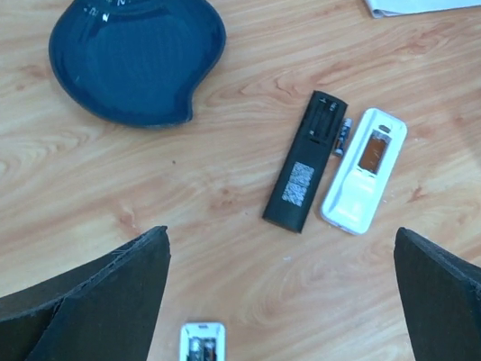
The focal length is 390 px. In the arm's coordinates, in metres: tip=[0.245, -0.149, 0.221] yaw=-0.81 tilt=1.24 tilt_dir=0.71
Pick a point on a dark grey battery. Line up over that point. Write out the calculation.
Dark grey battery: at (340, 136)
Where the gripper would land: (249, 287)
Offset right in the picture: about 0.088 m
Offset up in the picture: about 0.151 m
Picture right, in the arm's axes = (cos(yaw), sin(yaw)) = (cos(-0.81), sin(-0.81)) = (0.689, -0.724)
Picture up, in the arm's axes = (-sin(yaw), cos(yaw)) = (0.724, 0.689)
Move = offset right * picture right + offset up * picture up = 0.088 * (0.689, -0.724) + 0.151 * (0.724, 0.689) = (0.170, 0.040) m
Target = tip + move = (0.245, -0.149) + (0.170, 0.040) = (0.415, -0.109) m
Length of the move = sqrt(0.170^2 + 0.040^2) = 0.175 m
Lined up before the move (within 0.02 m)? 0.175 >= 0.02, so no
